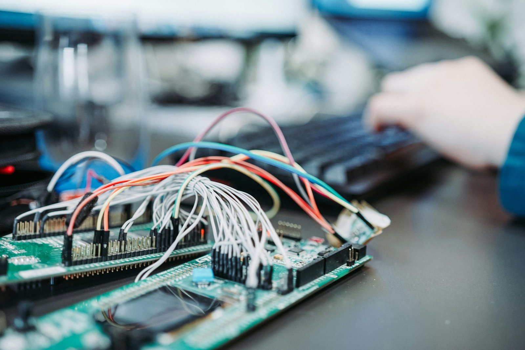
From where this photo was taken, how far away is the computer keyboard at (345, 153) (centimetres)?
Approximately 53.5 cm.
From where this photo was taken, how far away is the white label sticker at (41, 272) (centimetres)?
Approximately 33.5 cm.
